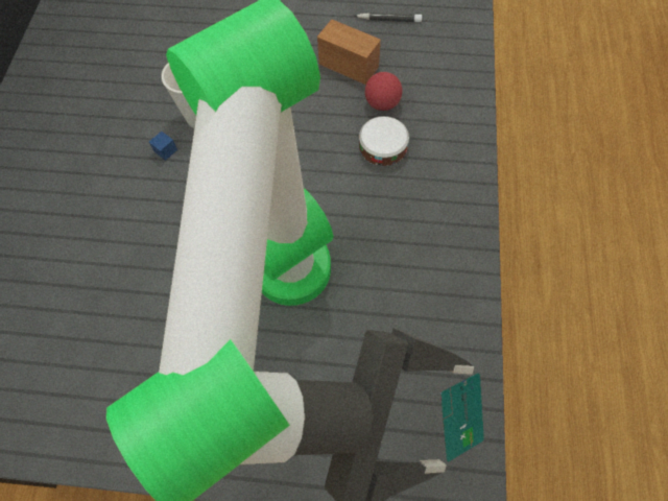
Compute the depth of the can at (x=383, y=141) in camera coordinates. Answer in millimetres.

939 mm, roughly.

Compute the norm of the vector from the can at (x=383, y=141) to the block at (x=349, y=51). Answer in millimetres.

Best guess: 187 mm.

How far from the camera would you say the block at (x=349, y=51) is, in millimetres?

Roughly 990 mm from the viewpoint.

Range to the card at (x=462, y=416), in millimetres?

That's 581 mm.

